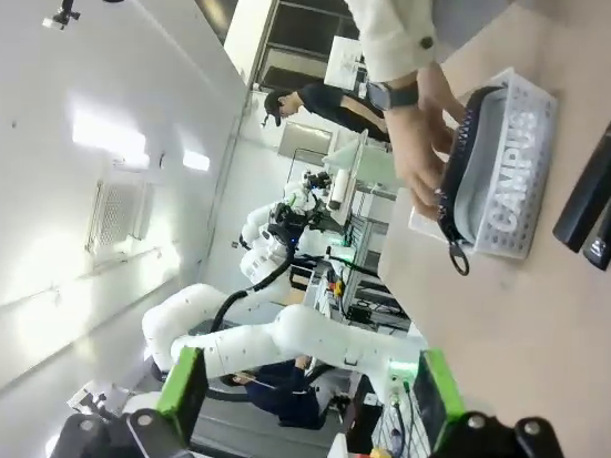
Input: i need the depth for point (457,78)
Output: 91.2 centimetres.
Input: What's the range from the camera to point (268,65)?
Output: 551.2 centimetres.
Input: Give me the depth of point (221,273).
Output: 607.2 centimetres.
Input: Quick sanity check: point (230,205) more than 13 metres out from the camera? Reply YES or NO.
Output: NO.
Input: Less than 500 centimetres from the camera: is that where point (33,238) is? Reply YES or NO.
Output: YES.
